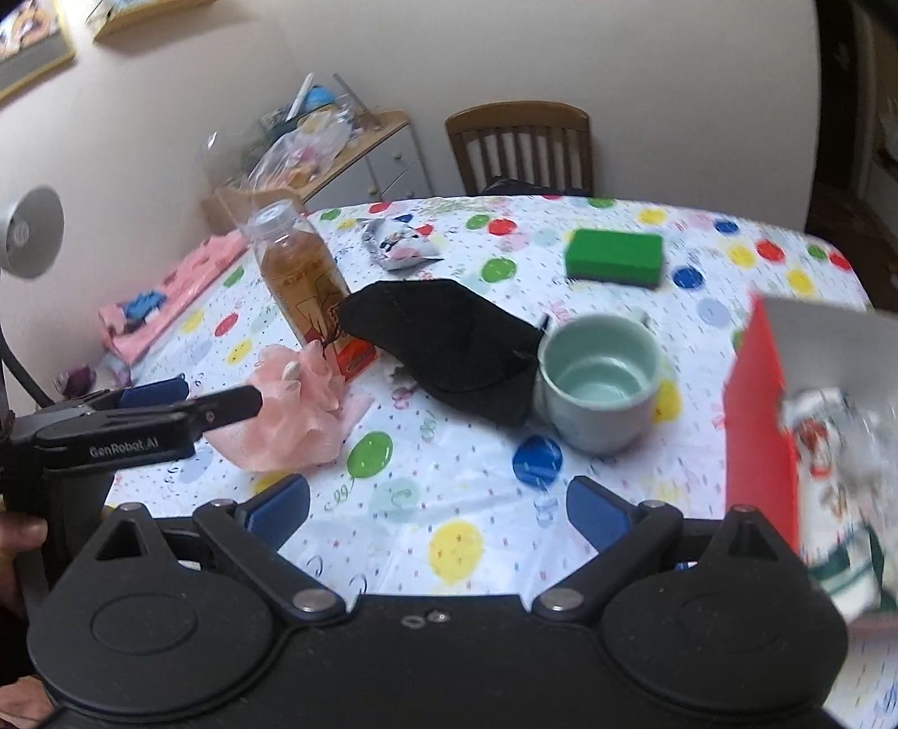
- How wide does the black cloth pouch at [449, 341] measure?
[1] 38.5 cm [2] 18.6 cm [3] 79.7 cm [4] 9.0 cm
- [4] 9.0 cm
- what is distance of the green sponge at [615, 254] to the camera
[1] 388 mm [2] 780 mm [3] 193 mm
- [1] 388 mm
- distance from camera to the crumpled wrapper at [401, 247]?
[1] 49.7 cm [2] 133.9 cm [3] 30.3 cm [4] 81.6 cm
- [1] 49.7 cm
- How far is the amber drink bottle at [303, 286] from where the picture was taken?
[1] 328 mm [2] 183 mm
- [1] 328 mm
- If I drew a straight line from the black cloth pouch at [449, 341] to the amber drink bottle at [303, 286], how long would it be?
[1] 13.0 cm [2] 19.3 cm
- [1] 13.0 cm
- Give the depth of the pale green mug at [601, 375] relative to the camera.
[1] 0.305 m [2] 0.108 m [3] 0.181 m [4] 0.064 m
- [1] 0.305 m
